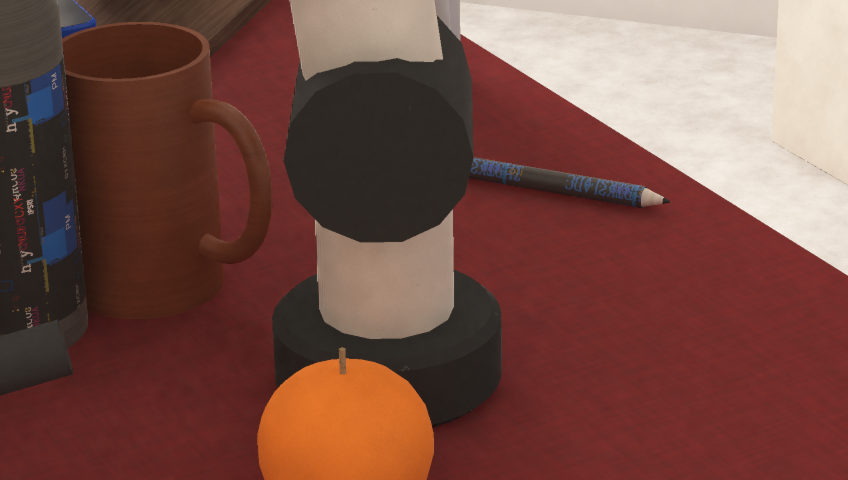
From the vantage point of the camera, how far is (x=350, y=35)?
0.887 metres

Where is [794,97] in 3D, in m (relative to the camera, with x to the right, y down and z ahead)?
(0.534, -0.205, 3.348)

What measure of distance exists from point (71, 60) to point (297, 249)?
143 millimetres

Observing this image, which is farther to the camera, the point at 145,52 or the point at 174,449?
the point at 145,52

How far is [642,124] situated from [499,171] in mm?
2365

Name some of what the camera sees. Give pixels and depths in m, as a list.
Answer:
- pen [564,183]: 1.141 m

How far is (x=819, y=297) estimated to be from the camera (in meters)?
1.046

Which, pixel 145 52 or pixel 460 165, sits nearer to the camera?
pixel 460 165

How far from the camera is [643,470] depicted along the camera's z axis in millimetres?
917

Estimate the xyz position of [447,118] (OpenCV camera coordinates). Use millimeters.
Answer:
(9, -46, 889)

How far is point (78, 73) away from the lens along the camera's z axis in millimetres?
1045

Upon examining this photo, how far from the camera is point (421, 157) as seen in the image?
89.6cm

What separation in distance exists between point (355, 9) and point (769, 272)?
28.1cm

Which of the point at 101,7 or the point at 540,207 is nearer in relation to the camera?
the point at 540,207

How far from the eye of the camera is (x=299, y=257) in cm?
109.1

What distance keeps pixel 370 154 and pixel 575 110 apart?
0.362 meters

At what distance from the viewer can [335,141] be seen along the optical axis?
0.894m

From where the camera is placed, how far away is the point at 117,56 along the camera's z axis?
1.054m
